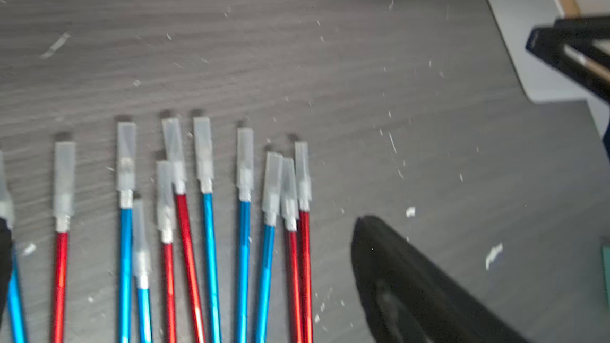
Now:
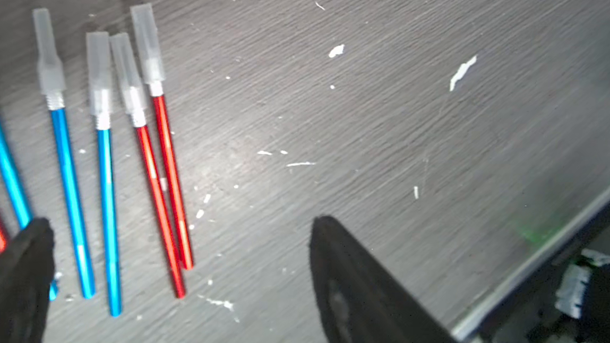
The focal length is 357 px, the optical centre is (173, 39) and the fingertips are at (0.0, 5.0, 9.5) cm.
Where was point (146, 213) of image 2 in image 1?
[283, 305]
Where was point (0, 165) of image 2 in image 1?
[206, 232]
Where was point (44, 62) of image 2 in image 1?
[245, 165]
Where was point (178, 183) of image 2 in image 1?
[310, 284]
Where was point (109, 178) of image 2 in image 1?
[268, 266]
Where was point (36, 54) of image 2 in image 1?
[239, 158]
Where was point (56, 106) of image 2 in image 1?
[244, 199]
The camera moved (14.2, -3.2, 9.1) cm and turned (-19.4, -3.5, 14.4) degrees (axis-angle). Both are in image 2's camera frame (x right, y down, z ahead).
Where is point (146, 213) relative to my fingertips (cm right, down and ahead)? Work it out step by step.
In image 1: (283, 305)
Lens distortion: small
With the camera's turn undone = (283, 305) rotated by (19.4, 3.5, -14.4) degrees = (330, 123)
Disparity in x = 330 − 146 = 184 px
Pixels from centre = 330 − 173 = 157 px
Depth = (focal length × move right − pixels from centre × move ahead) / disparity = (357 × 14.2 − 157 × 9.1) / 184 = (5069.4 − 1428.7) / 184 = 3640.7 / 184 = 19.8 cm
Right of the camera ≈ -1.5 cm
Down from the camera ≈ 9.1 cm
Offset = (right, down, depth) − fingertips = (-1.5, 9.1, 19.8) − (0.0, 5.0, 9.5) = (-1.5, 4.1, 10.3) cm
Would closing now pinch that exact spot? no
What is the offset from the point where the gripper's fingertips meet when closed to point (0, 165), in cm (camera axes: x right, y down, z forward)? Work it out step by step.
In image 1: (206, 232)
Lens distortion: small
With the camera's turn undone = (206, 232) rotated by (19.4, 3.5, -14.4) degrees = (252, 83)
Disparity in x = 252 − 0 = 252 px
Pixels from centre = 252 − 173 = 79 px
Depth = (focal length × move right − pixels from centre × move ahead) / disparity = (357 × 14.2 − 79 × 9.1) / 252 = (5069.4 − 718.9) / 252 = 4350.5 / 252 = 17.3 cm
Right of the camera ≈ -8.4 cm
Down from the camera ≈ 5.8 cm
Offset = (right, down, depth) − fingertips = (-8.4, 5.8, 17.3) − (0.0, 5.0, 9.5) = (-8.4, 0.8, 7.8) cm
Would closing now pinch that exact spot? no
